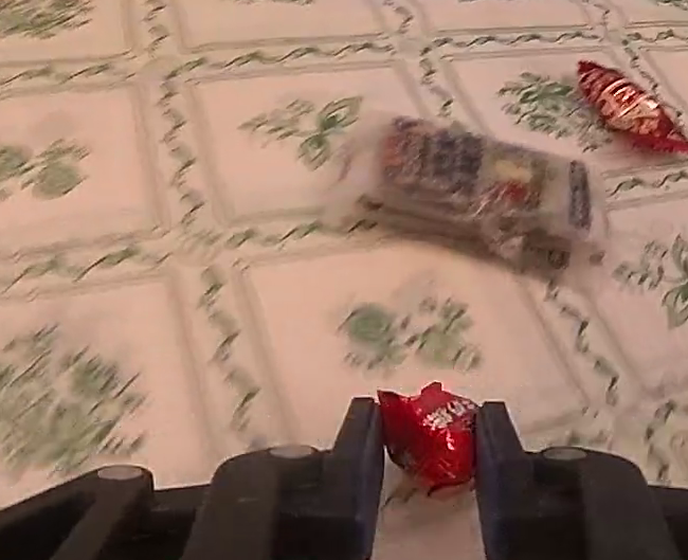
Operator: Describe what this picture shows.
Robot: A gripper has a small shiny red wrapped item between its jaws, above a cloth with a green leafy pattern where a clear packet and another red wrapped item lie.
Operator: How far does the camera sit from the flowered tablecloth at (50, 193)?
Robot: 23.5 centimetres or so.
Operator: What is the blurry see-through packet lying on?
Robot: On the patterned cloth
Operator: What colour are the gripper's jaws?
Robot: The gripper's jaws are black.
Operator: Say the depth of the spot at (547, 5).
Robot: 34.3 centimetres from the camera.
Operator: depth from camera for the small red candy at (433, 455)
Robot: I'd estimate 14.2 centimetres.
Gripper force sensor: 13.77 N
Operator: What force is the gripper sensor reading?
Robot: The gripper force sensor reads 13.77 N.
